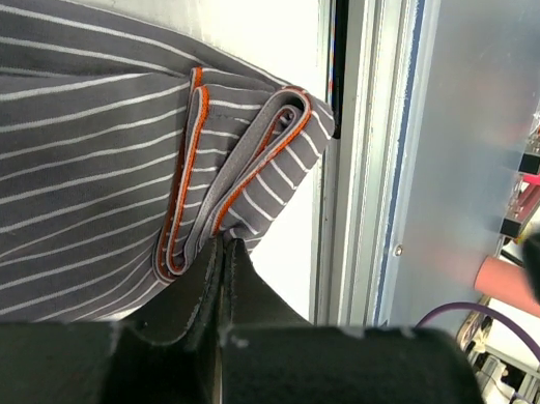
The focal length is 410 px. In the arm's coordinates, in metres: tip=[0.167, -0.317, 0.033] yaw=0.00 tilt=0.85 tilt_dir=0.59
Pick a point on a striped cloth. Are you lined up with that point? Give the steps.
Striped cloth: at (91, 142)
Where the gripper would land if lowered straight down: (190, 217)
Gap right in the picture ≈ -0.040 m
Gap up in the picture ≈ 0.044 m
Picture right, in the arm's axes = (cos(yaw), sin(yaw)) = (cos(0.00), sin(0.00)) = (1.000, 0.000)
Picture up, in the arm's axes = (-sin(yaw), cos(yaw)) = (0.000, 1.000)
Move = gap right × picture right + gap up × picture up = -0.040 × (1.000, 0.000) + 0.044 × (0.000, 1.000) = (-0.040, 0.044) m
Goal = tip + move = (0.167, -0.317) + (-0.040, 0.044) = (0.127, -0.273) m
Distance to move = √((-0.040)² + 0.044²) = 0.059 m
Lined up (within 0.02 m)? 0.059 ≥ 0.02, so no
